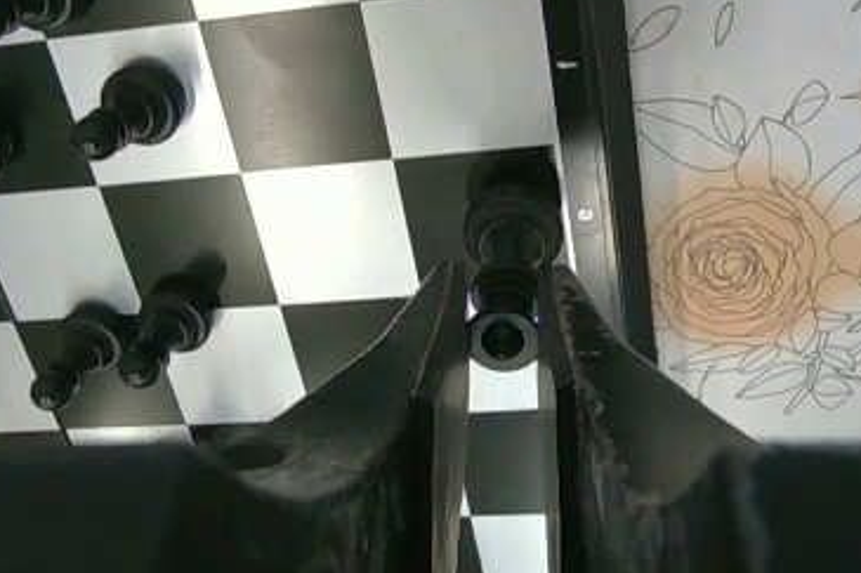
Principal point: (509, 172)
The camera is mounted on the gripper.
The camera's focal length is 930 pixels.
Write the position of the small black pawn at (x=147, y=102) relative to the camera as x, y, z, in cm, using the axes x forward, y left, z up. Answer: [17.3, 6.8, 1.3]
